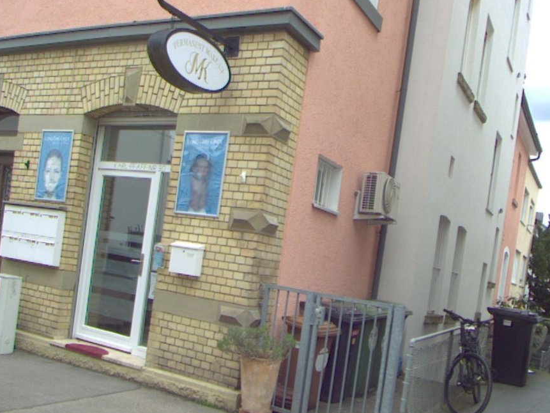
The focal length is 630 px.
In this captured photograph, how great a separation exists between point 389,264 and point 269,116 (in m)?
3.90

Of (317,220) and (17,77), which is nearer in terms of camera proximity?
(317,220)

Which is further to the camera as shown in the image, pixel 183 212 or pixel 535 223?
pixel 535 223

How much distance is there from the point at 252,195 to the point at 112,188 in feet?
13.3

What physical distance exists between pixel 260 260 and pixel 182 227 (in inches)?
41.7

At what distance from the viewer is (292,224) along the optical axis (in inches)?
270

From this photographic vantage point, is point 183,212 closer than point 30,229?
Yes

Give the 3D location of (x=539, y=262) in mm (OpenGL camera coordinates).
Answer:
(13893, -2820, -32599)

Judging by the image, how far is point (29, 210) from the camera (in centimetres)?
819

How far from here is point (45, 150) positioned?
8304 millimetres

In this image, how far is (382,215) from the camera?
27.3ft

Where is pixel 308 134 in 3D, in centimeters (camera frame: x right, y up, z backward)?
(36, 74, -700)

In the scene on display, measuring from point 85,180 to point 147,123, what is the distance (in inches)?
44.9

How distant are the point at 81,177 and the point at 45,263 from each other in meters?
1.13

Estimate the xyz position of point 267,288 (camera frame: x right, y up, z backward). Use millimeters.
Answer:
(-69, -810, -6387)

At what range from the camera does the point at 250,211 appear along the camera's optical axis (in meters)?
6.39

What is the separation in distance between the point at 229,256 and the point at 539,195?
3093 cm

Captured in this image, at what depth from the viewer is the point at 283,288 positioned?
627 cm

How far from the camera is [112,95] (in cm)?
775

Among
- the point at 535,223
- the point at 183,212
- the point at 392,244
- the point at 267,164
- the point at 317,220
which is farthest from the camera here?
the point at 535,223

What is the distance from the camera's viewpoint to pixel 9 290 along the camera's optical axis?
781cm

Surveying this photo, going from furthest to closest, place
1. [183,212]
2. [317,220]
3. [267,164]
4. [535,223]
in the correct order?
1. [535,223]
2. [317,220]
3. [183,212]
4. [267,164]

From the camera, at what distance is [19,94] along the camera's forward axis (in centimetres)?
879
